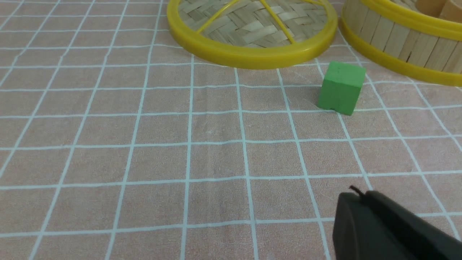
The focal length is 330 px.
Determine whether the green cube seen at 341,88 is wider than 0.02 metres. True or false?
true
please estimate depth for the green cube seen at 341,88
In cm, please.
The estimated depth of the green cube seen at 341,88 from the camera is 29.7 centimetres.
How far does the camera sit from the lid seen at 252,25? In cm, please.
Along the camera's viewing axis, the lid seen at 252,25 is 37.6 centimetres out.
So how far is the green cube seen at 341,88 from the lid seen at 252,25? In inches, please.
The real-world distance between the green cube seen at 341,88 and the lid seen at 252,25 is approximately 5.4 inches.
